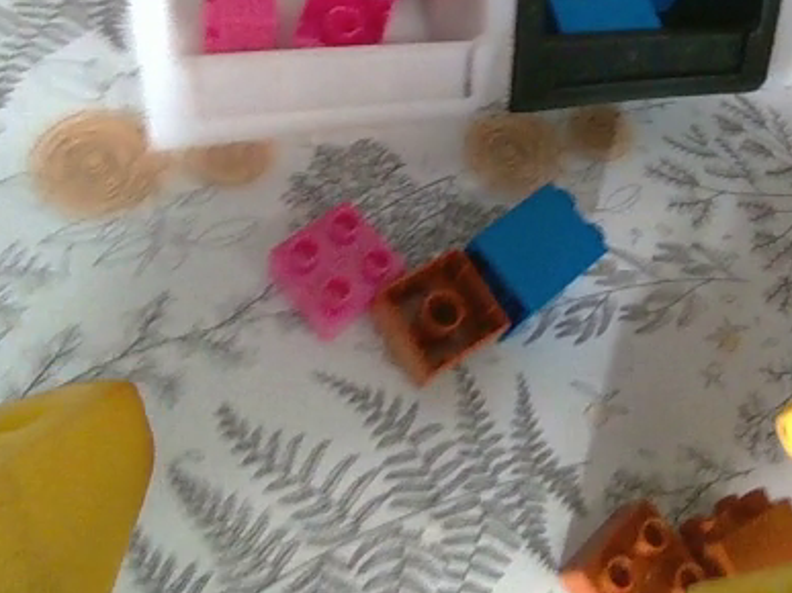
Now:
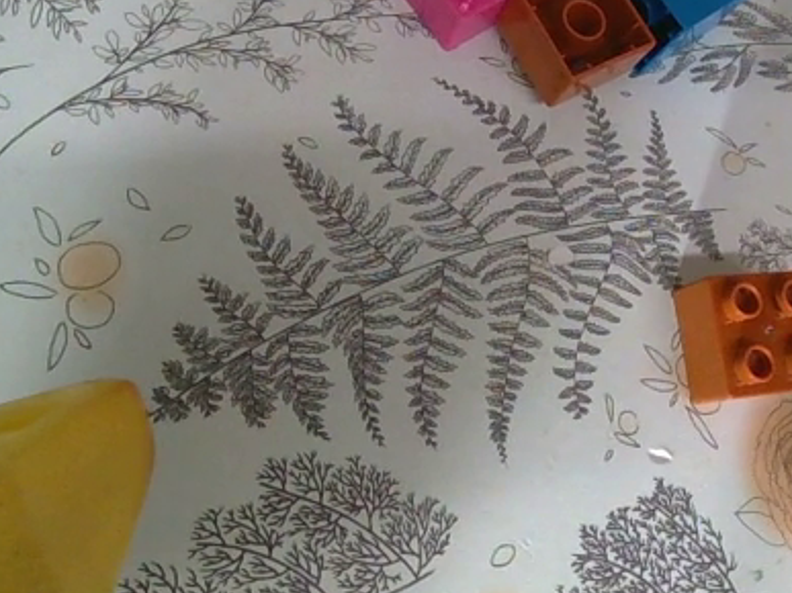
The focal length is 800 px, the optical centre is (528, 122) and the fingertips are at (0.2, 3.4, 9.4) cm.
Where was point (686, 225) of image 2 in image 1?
[553, 484]
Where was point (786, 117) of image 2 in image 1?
[647, 359]
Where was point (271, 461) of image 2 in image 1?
out of view
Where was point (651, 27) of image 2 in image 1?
[506, 308]
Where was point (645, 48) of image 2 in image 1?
[500, 330]
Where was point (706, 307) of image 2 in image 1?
[579, 574]
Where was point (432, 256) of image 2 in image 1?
[311, 553]
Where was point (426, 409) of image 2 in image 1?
out of view
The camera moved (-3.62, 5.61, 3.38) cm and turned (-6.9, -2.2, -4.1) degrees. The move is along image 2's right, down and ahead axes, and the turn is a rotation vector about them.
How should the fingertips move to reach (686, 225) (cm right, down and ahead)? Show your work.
In image 1: (553, 484)
Lens distortion: small
Without the rotation = (553, 484) rotated by (6.9, 2.2, 4.1) degrees = (560, 376)
Parallax in y = 376 - 225 = 151 px
Pixels from centre = 376 - 122 = 254 px
Depth = (focal length · move down - pixels from centre · move ahead) / parallax = (800 · 5.61 - 254 · 3.38) / 151 = (4488 - 858.52) / 151 = 3629.48 / 151 = 24.0 cm
Right of the camera = (x - centre x) · depth / focal length = (686 - 528) · 24.0 / 800 = 4.7 cm
Down from the camera = (y - centre y) · depth / focal length = (225 - 122) · 24.0 / 800 = 3.1 cm
Offset = (right, down, depth) - fingertips = (4.7, 3.1, 24.0) - (0.2, 3.4, 9.4) = (4.5, -0.3, 14.6) cm
Would the fingertips close on that exact spot? no
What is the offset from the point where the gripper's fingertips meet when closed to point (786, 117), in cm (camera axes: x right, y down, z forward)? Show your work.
In image 1: (647, 359)
Lens distortion: small
Without the rotation = (647, 359) rotated by (6.9, 2.2, 4.1) degrees = (661, 267)
Parallax in y = 267 - 117 = 150 px
Pixels from centre = 267 - 122 = 145 px
Depth = (focal length · move down - pixels from centre · move ahead) / parallax = (800 · 5.61 - 145 · 3.38) / 150 = (4488 - 490.1) / 150 = 3997.9 / 150 = 26.7 cm
Right of the camera = (x - centre x) · depth / focal length = (786 - 528) · 26.7 / 800 = 8.6 cm
Down from the camera = (y - centre y) · depth / focal length = (117 - 122) · 26.7 / 800 = -0.2 cm
Offset = (right, down, depth) - fingertips = (8.6, -0.2, 26.7) - (0.2, 3.4, 9.4) = (8.4, -3.6, 17.3) cm
Would the fingertips close on that exact spot? no
